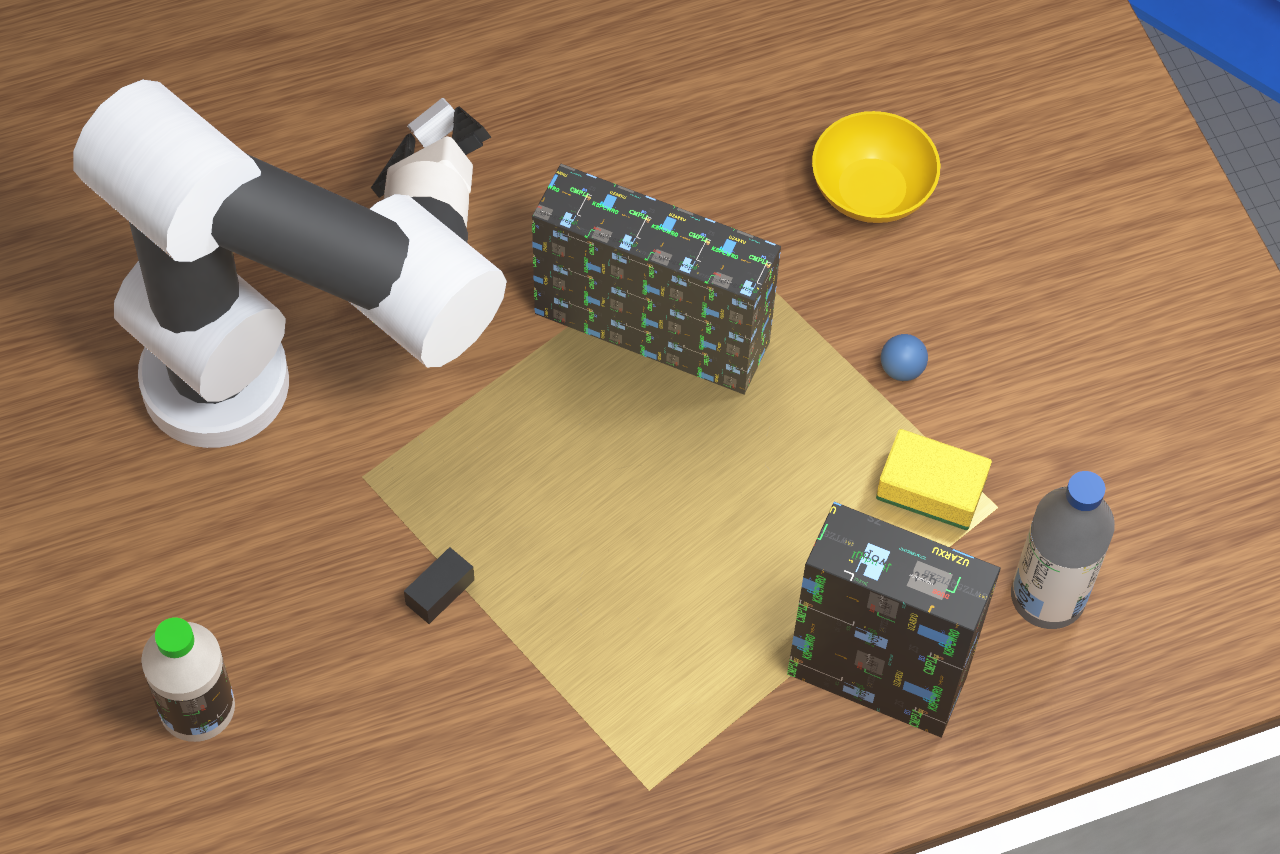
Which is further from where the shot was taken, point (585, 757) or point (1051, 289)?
point (1051, 289)

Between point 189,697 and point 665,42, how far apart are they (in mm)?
836

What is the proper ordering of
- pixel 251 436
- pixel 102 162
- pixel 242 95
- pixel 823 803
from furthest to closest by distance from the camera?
pixel 242 95
pixel 251 436
pixel 823 803
pixel 102 162

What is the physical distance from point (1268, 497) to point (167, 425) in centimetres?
98.0

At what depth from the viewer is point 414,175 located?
231.2 centimetres

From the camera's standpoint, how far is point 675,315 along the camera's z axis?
2377 millimetres

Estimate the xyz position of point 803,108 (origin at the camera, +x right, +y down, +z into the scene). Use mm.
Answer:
(157, -306, 2598)

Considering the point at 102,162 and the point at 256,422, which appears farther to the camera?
the point at 256,422

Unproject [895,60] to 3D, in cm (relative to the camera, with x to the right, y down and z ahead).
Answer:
(24.9, -35.7, 262.8)

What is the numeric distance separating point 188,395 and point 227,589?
17.9 cm

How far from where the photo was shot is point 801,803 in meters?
2.26

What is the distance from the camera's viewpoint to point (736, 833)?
224.6 cm

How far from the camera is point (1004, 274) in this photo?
2512mm

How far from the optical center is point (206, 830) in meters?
2.24

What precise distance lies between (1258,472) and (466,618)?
0.72 metres

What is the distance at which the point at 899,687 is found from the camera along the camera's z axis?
2239 millimetres

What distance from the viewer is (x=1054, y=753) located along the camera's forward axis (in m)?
2.29
